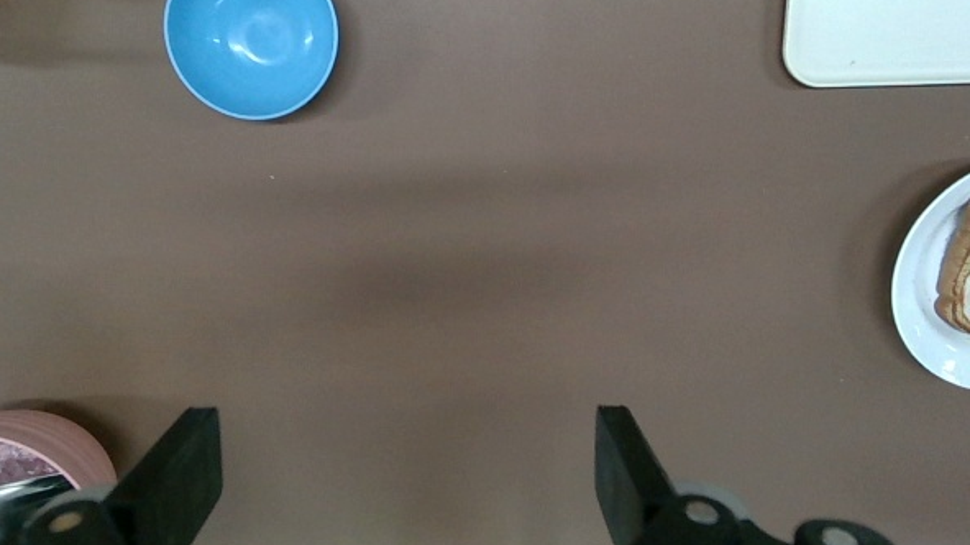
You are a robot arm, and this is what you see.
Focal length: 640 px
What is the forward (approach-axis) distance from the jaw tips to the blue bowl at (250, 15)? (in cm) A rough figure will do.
Around 37 cm forward.
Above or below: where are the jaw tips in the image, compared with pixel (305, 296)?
In the image, the jaw tips are below pixel (305, 296).
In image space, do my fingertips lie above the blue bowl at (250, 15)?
No.
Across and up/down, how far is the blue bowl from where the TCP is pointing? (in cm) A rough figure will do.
15 cm left and 16 cm up should do it.
